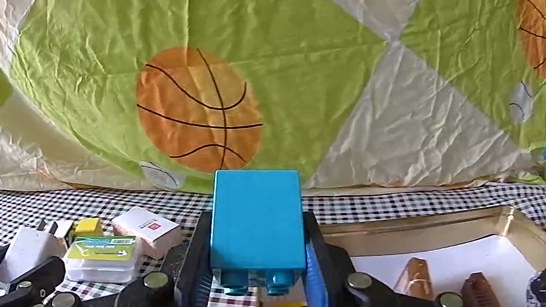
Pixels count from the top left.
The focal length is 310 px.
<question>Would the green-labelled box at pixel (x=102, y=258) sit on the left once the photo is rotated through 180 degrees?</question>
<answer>no</answer>
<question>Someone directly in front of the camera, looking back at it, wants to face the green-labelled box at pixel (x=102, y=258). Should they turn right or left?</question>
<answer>right</answer>
